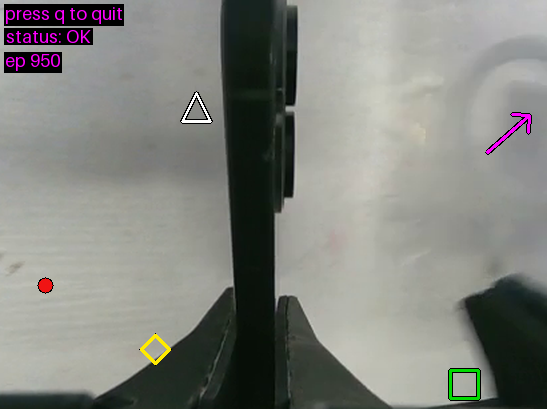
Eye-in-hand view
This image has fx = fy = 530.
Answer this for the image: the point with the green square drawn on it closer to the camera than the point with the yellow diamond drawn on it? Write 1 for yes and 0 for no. 0
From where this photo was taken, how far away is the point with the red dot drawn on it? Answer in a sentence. Its depth is about 20.6 cm.
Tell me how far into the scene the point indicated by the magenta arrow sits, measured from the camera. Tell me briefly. 23.6 cm or so.
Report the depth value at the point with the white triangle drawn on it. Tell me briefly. 19.1 cm from the camera.
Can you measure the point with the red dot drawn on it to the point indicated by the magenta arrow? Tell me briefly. Roughly 21.9 cm in a straight line.
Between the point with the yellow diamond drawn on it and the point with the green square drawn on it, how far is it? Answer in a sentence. My estimate is 20.3 cm.
